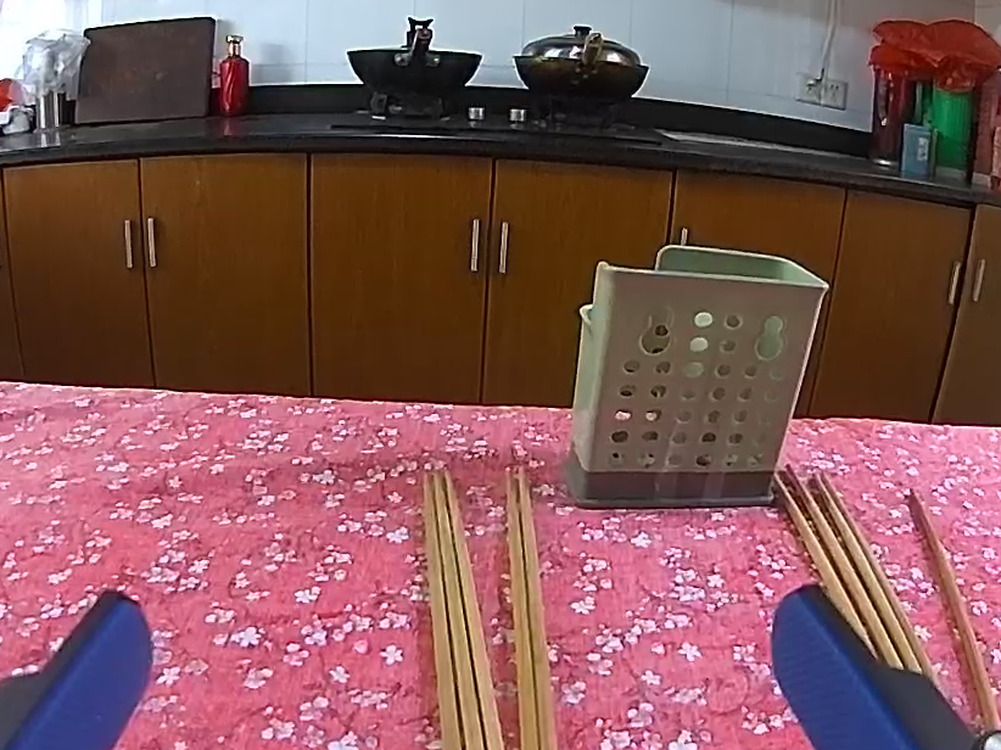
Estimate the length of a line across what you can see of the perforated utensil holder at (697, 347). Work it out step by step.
Real size ≈ 15.2 cm
Edges: (685, 506), (708, 248)
Apparent size = √((708 − 685)² + (506 − 248)²) = 259 px
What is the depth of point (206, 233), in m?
1.491
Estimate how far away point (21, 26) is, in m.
1.796
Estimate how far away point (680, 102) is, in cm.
191.2
